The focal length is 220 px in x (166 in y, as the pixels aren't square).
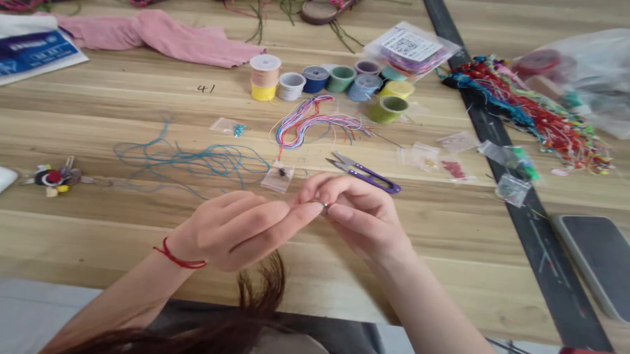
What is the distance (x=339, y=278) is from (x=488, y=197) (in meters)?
0.28

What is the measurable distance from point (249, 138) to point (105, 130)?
249 mm

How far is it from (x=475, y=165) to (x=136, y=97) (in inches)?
23.87

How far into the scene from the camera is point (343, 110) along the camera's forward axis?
41.4 cm

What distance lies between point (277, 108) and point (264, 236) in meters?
0.34

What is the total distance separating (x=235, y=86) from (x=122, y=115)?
8.59 inches

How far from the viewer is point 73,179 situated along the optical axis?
0.806 ft

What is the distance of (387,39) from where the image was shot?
1.167 feet

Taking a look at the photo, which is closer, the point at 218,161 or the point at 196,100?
the point at 218,161

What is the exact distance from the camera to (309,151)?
0.36 meters

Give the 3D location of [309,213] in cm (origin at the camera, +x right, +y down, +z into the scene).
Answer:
(-0.5, 3.2, 15.2)

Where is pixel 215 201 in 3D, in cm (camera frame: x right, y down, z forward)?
(-7.4, 2.4, 15.2)

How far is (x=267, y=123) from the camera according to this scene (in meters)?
0.37

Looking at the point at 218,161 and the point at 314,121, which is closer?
the point at 218,161

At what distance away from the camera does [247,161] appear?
327mm

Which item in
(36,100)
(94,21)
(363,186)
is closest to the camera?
(363,186)

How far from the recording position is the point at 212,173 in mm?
304

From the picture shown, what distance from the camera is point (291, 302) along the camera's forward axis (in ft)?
0.86

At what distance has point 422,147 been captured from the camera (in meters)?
0.42

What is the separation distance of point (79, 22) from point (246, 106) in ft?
1.54

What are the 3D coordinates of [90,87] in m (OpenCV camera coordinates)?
(-0.423, -0.226, 0.306)

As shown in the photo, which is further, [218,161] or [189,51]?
[189,51]

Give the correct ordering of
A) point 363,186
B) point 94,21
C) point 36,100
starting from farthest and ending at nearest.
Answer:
point 94,21 → point 36,100 → point 363,186
